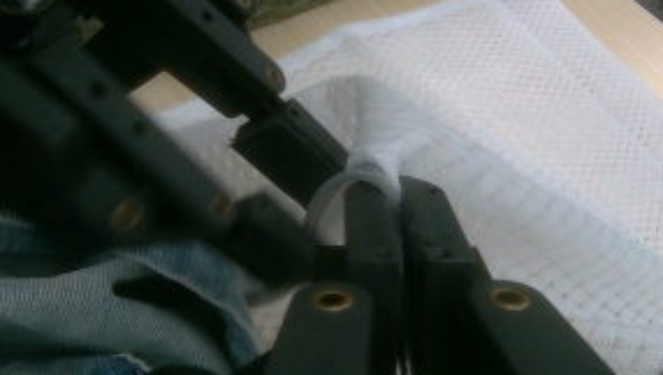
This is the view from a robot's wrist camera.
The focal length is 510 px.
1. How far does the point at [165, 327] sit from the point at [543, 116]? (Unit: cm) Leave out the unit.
26.1
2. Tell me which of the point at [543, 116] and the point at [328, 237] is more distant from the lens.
point at [543, 116]
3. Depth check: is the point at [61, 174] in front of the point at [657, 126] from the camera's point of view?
yes
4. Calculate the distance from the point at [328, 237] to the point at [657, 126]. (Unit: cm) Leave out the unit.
30.5
